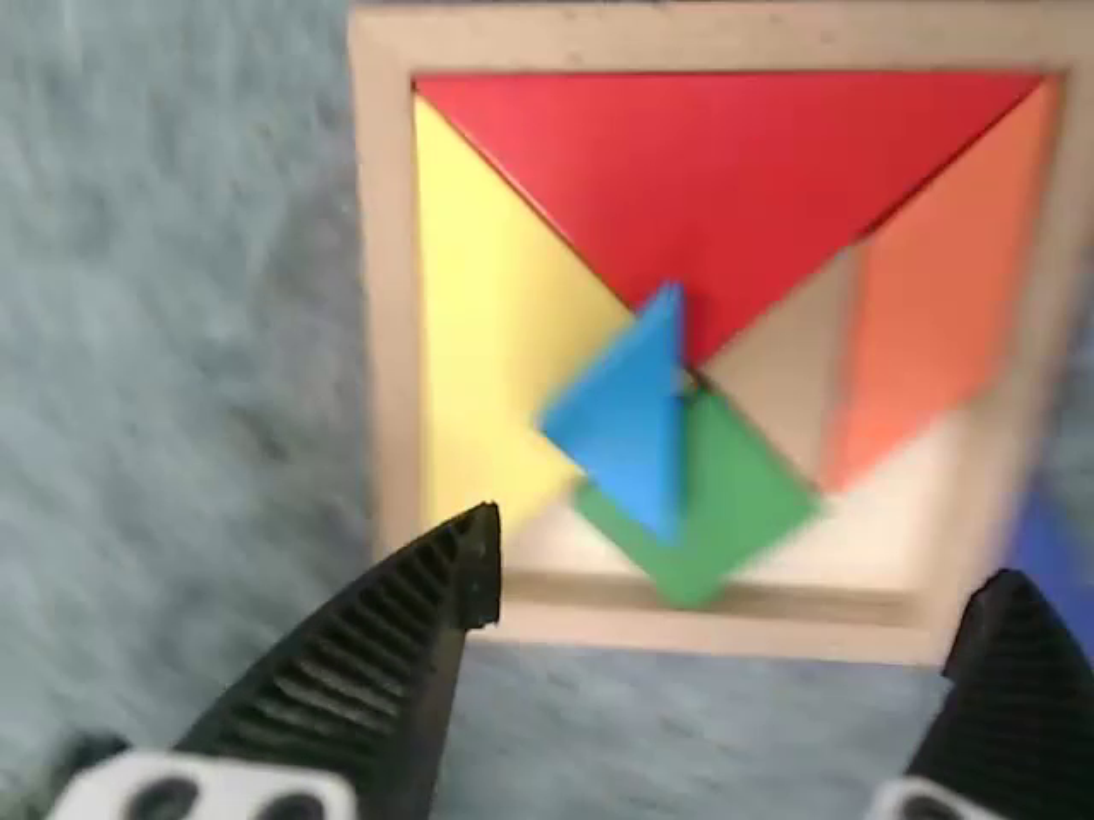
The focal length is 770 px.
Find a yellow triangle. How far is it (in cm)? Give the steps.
Pixel: (518, 315)
Edge pixels: (423, 315), (626, 310)
Span in the image = sqrt((626 - 423)^2 + (315 - 310)^2) = 203 px
Real span: about 3.7 cm
Depth = focal length * real span / span in the image = 770 * 3.7 / 203 = 14.0 cm
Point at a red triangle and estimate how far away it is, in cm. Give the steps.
Pixel: (720, 183)
Edge pixels: (728, 73), (730, 335)
Span in the image = sqrt((730 - 728)^2 + (335 - 73)^2) = 262 px
Real span: about 4.3 cm
Depth = focal length * real span / span in the image = 770 * 4.3 / 262 = 12.6 cm
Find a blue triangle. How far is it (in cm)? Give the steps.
Pixel: (617, 422)
Edge pixels: (544, 413), (679, 413)
Span in the image = 679 - 544 = 135 px
Real span: about 2.4 cm
Depth = focal length * real span / span in the image = 770 * 2.4 / 135 = 13.7 cm
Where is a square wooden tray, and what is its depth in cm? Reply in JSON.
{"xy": [872, 593], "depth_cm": 16.2}
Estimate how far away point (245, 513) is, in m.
0.173
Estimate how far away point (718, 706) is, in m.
0.182
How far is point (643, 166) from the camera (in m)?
0.129
